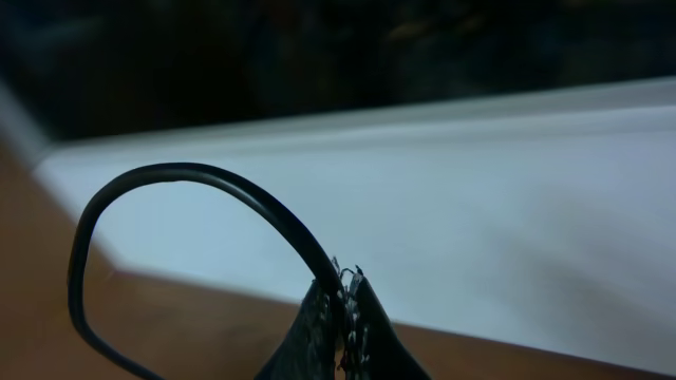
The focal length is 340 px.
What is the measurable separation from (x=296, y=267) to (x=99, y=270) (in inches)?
26.56

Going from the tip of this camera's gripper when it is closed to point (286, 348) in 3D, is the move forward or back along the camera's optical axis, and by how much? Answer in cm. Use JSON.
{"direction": "back", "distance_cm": 3.0}

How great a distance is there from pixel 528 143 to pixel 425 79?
14.1cm

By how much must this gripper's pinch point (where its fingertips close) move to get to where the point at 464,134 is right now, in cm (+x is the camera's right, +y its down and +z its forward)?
(13.7, -9.2, 26.8)

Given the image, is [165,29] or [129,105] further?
[129,105]

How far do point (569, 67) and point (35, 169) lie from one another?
3.520ft

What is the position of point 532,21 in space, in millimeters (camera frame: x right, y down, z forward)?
(202, -170, 346)

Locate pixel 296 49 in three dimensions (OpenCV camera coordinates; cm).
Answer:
(-5.4, -19.4, 47.6)

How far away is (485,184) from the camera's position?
382 mm

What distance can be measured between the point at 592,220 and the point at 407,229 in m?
0.20

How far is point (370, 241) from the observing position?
1.660 feet

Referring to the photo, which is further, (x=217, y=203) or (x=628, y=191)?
(x=217, y=203)

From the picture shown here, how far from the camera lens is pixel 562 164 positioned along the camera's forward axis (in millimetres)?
338

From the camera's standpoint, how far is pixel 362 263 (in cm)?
54.2

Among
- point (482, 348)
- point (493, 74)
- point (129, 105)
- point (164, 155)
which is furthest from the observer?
point (129, 105)

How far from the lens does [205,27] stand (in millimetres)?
515

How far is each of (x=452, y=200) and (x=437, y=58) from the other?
0.548 ft

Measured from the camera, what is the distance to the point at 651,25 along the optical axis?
31.0 cm

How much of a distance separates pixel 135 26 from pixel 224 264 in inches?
18.27

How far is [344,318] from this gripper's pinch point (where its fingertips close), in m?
0.02

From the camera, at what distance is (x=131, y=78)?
0.62 meters

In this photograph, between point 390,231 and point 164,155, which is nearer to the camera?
point 390,231

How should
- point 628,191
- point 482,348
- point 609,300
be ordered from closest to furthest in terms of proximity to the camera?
point 628,191, point 609,300, point 482,348

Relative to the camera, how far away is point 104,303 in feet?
3.01

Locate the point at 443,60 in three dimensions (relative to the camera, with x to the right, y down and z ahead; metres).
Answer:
(0.125, -0.148, 0.395)

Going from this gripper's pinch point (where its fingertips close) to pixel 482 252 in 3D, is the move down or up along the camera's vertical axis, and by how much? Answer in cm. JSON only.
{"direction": "down", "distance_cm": 4.8}

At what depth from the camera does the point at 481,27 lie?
14.56 inches
